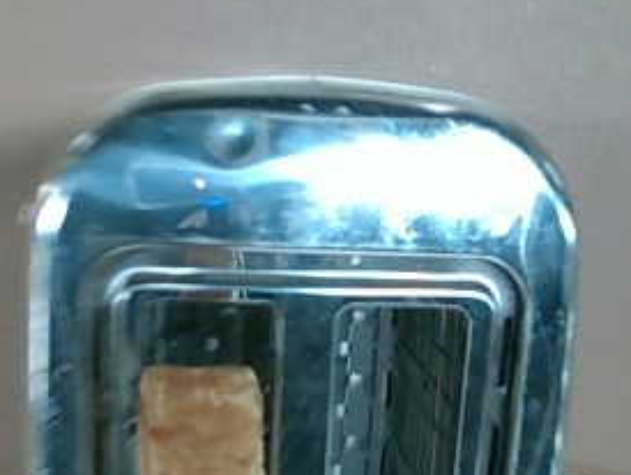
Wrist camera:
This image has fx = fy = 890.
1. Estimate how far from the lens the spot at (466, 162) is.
Roughly 23.9 centimeters.
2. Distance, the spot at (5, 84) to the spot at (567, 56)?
They're about 25.0 centimeters apart.
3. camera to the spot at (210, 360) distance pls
It's about 24.8 centimeters away.
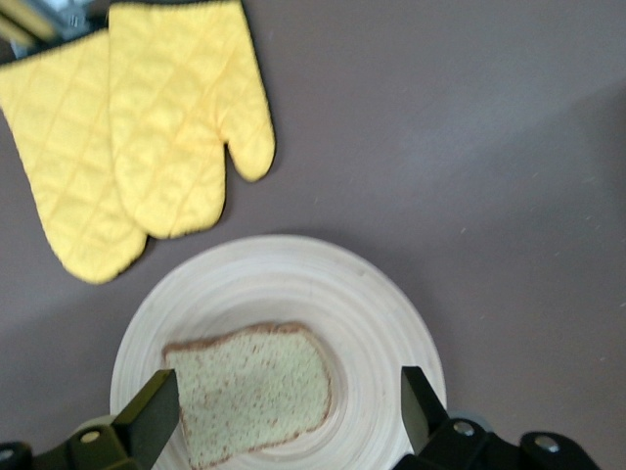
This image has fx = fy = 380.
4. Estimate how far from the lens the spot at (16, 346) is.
Roughly 38.5 centimeters.
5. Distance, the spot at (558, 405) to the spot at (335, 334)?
They're about 23.6 centimeters apart.
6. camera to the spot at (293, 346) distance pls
It's about 35.2 centimeters away.
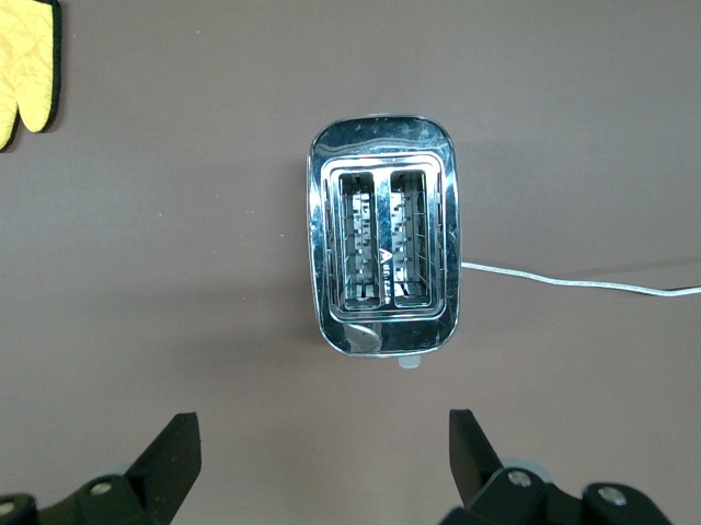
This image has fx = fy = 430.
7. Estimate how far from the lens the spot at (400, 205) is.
Roughly 47.6 centimeters.
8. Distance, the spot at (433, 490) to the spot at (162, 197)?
They're about 60.6 centimeters apart.
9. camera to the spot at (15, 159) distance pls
It's about 61.7 centimeters away.
